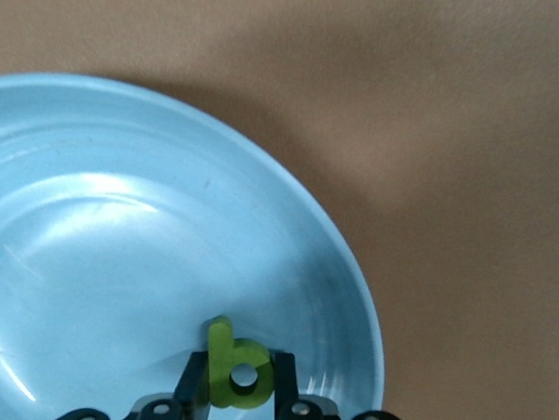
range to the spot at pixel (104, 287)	0.154 m.
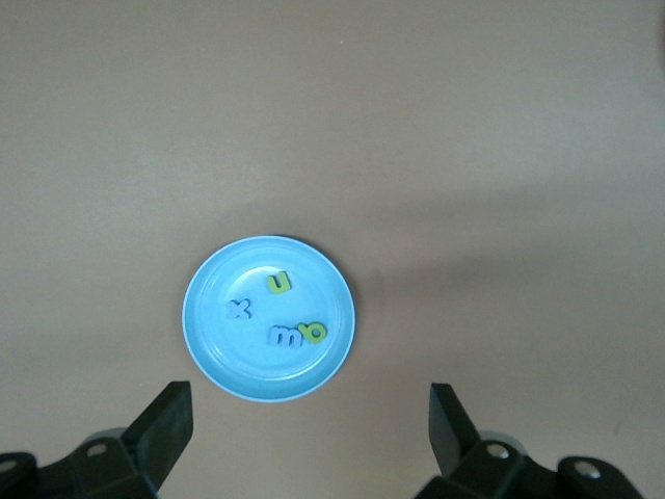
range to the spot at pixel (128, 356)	0.496 m.
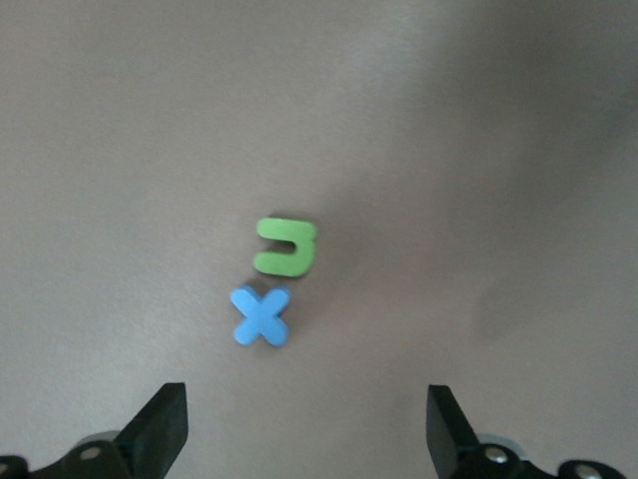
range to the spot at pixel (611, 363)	0.173 m.
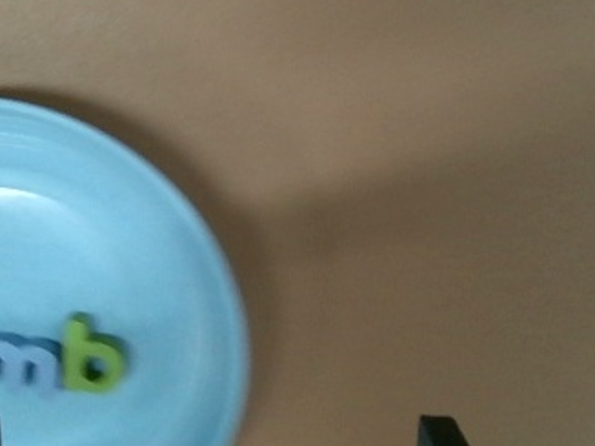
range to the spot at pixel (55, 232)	0.277 m.
